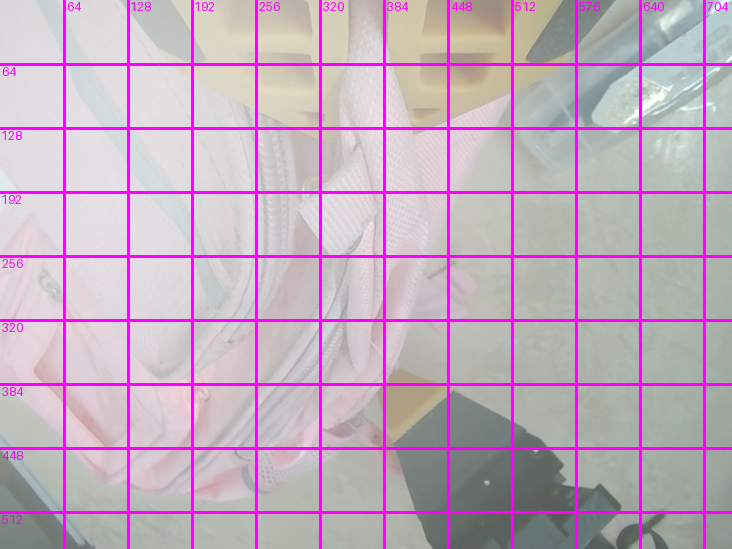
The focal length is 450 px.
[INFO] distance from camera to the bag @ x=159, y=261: 15.9 cm
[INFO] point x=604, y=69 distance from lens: 20.9 cm
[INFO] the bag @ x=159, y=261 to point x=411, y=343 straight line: 19.9 cm
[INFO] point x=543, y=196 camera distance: 25.2 cm
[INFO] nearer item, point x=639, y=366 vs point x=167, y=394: point x=167, y=394
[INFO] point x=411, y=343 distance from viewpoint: 31.9 cm
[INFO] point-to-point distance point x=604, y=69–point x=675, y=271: 13.0 cm
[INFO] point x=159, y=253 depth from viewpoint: 15.7 cm
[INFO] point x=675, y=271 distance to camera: 26.4 cm
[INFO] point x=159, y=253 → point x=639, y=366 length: 30.3 cm
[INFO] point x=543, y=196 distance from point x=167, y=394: 21.8 cm
